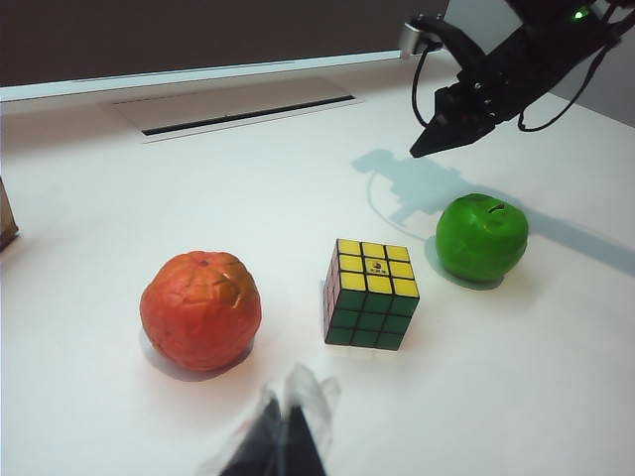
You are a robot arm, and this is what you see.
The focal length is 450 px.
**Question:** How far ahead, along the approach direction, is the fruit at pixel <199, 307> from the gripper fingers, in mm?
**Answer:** About 143mm, forward only.

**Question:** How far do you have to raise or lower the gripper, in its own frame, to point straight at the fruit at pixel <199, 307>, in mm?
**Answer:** Move the gripper 81mm down.

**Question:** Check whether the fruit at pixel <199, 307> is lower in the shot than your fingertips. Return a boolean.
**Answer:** False.

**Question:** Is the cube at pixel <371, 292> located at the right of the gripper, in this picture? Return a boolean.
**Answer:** true

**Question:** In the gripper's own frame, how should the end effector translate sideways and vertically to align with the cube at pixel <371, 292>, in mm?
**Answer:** Shift 39mm right and 102mm down.

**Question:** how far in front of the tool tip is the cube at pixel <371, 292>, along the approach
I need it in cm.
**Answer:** 18.8cm along the approach axis.

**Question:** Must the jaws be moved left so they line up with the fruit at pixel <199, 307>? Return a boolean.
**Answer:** true

